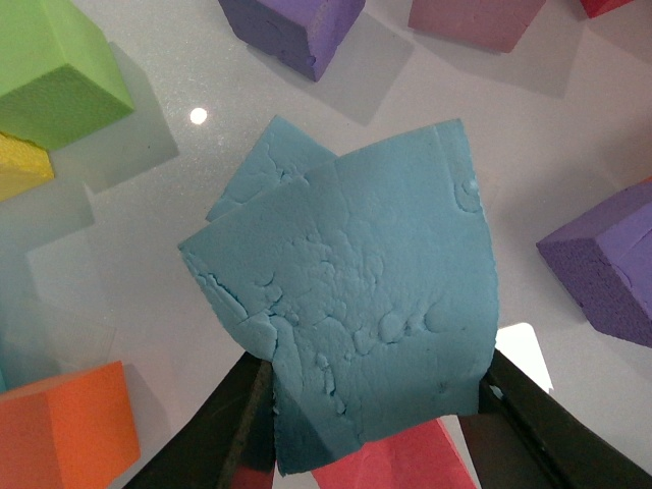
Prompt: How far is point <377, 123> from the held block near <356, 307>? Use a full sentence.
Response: The distance separating point <377, 123> and the held block near <356, 307> is roughly 189 mm.

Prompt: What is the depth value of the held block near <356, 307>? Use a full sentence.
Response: From the lens, the held block near <356, 307> is about 83 mm away.

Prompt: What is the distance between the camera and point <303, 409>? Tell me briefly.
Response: The camera depth at point <303, 409> is 84 mm.

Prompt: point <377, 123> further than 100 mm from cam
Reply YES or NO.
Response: YES

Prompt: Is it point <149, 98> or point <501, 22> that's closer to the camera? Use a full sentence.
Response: Between point <149, 98> and point <501, 22>, the one more in the foreground is point <501, 22>.

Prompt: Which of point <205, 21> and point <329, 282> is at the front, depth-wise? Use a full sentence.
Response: The nearer to the camera, of point <205, 21> and point <329, 282>, is point <329, 282>.

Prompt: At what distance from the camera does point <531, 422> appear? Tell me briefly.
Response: In camera coordinates, point <531, 422> has a depth of 67 mm.

